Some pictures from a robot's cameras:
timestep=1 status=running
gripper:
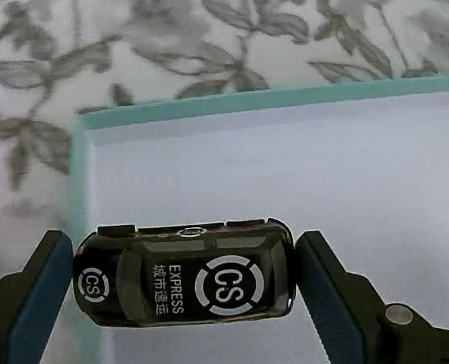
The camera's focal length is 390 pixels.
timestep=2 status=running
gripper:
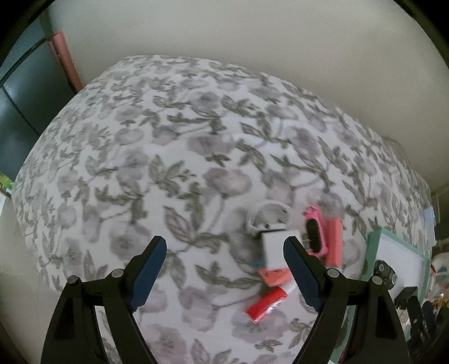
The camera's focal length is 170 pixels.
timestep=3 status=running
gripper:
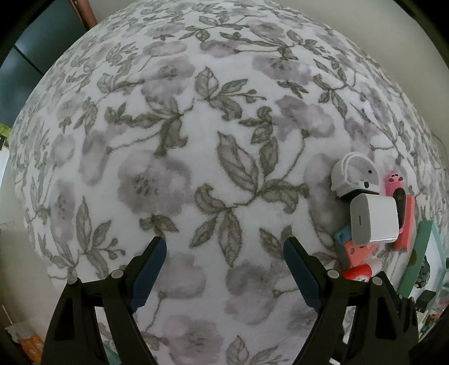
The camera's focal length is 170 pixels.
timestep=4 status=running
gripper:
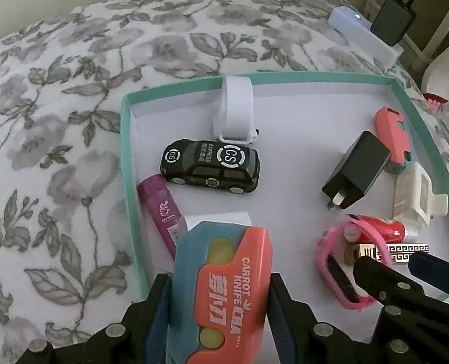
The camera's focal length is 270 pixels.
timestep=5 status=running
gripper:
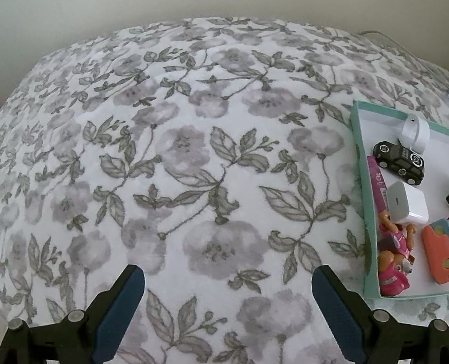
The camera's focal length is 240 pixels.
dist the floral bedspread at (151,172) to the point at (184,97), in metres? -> 0.124 metres
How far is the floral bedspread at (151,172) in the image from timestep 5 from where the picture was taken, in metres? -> 0.263 metres
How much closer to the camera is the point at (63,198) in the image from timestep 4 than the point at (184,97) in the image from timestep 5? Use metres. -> 0.124 metres
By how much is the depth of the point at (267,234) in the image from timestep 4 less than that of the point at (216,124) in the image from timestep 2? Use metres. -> 0.182 metres
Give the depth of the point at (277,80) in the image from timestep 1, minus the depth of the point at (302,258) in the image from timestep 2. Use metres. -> 0.140 metres
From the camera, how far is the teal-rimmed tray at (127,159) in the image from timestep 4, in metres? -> 0.181 metres
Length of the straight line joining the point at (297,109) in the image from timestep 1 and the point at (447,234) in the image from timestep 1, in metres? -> 0.113 metres
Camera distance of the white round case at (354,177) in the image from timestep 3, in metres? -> 0.141 metres
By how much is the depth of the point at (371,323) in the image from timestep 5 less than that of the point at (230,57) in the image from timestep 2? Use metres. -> 0.323 metres
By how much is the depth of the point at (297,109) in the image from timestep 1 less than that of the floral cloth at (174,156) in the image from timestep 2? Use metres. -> 0.061 metres
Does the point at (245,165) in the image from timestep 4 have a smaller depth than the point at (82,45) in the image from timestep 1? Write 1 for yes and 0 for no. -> 1
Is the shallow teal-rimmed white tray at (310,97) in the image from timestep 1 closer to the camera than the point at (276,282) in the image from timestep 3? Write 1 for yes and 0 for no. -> 0
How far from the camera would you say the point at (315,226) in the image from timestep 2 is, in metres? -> 0.181 metres
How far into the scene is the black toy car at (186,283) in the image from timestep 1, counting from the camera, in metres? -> 0.101 metres
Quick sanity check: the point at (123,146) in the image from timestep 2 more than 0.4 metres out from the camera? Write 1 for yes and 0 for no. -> 0
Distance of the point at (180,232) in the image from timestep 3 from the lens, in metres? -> 0.133 metres
